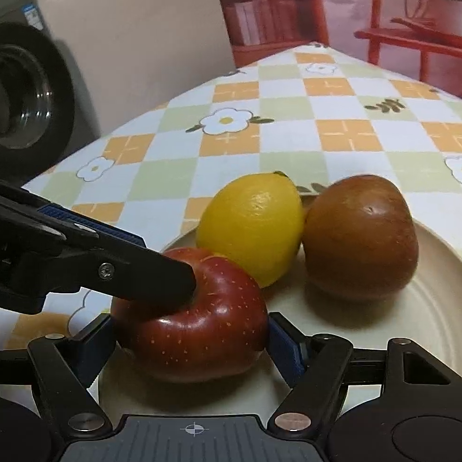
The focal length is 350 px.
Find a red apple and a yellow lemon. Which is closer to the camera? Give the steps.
Red apple: pixel (192, 317), depth ~ 12.0 cm
Yellow lemon: pixel (251, 221), depth ~ 16.6 cm
Compare the depths: 12.0 < 16.6
Closer: red apple
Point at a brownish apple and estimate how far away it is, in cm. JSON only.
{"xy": [362, 238], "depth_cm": 14.2}
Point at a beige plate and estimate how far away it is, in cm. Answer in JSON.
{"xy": [456, 313], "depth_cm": 14.0}
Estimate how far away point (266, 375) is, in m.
0.160
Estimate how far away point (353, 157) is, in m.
0.262
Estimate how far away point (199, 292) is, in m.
0.126
